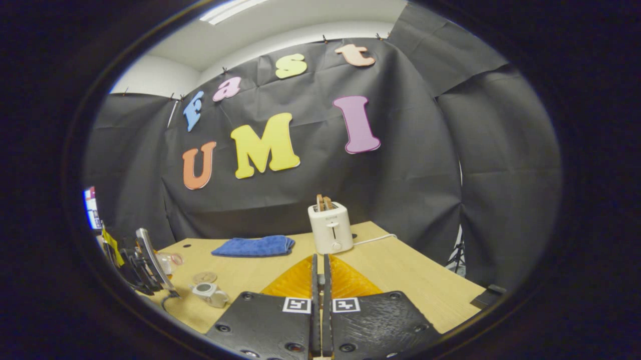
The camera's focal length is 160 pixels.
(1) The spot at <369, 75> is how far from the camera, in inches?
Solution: Maybe 24.6in.
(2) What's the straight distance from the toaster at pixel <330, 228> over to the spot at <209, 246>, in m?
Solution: Best guess: 0.727m.
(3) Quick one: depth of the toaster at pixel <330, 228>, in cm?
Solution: Maybe 51.1cm.
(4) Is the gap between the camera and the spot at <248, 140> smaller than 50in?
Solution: yes
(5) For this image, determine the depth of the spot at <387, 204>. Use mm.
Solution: 745mm.
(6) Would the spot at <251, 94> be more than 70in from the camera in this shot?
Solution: no
